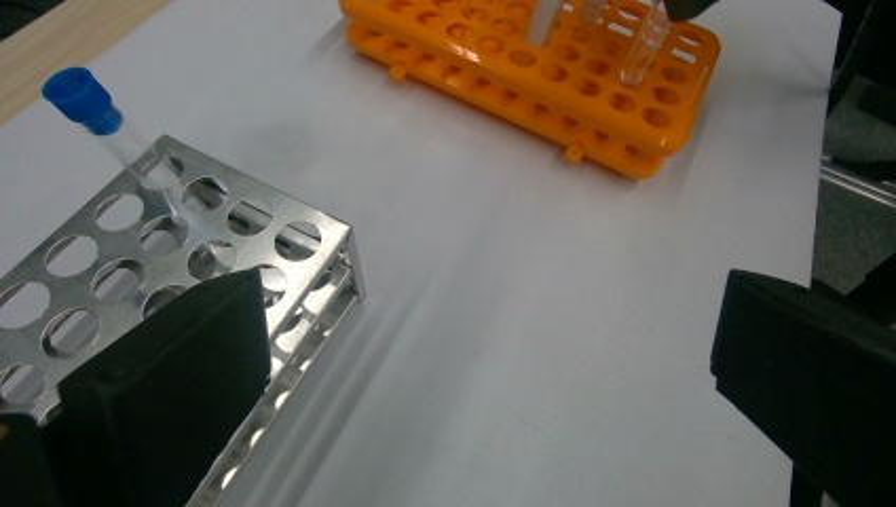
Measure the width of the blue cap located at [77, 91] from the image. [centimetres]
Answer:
Roughly 1.5 centimetres.
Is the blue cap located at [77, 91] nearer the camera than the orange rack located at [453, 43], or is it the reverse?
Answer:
The blue cap, I think.
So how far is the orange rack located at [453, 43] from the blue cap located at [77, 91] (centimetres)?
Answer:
I get 20.2 centimetres.
